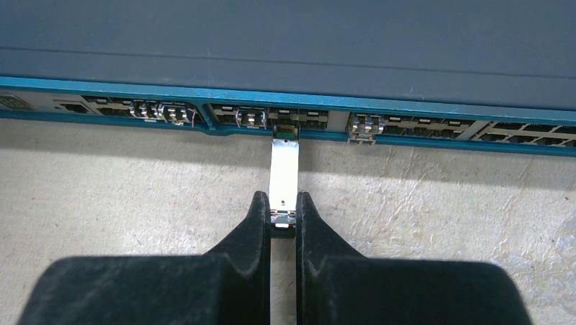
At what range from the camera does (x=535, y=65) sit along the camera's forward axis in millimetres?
141

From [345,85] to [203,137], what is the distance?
86mm

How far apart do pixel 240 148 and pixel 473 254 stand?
133 mm

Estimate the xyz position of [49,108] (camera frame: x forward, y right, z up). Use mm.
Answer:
(173, -133, 30)

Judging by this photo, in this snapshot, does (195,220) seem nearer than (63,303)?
No

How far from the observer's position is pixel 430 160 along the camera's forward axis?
17.1 centimetres

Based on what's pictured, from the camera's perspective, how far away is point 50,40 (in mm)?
154

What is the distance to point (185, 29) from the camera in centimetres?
15.4

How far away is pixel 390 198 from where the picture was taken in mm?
164

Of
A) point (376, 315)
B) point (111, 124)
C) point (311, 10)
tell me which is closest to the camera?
point (376, 315)

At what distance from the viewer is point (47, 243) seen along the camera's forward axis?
0.162 m

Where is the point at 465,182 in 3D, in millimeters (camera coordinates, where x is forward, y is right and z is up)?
(166, 95, -11)

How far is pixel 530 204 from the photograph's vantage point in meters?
0.161

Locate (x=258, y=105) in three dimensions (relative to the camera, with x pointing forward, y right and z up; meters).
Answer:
(0.142, -0.014, 0.026)

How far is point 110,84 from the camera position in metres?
0.144

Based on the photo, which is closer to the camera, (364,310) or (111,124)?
(364,310)

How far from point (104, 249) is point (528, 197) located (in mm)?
223

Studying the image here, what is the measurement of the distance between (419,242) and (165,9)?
174 mm

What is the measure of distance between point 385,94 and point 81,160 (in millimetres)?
168

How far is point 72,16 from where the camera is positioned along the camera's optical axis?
15.8cm

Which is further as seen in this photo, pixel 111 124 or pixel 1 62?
pixel 111 124

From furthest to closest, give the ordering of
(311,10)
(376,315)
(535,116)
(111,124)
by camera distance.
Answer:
(111,124)
(311,10)
(535,116)
(376,315)

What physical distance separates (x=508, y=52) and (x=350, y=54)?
7.3 cm
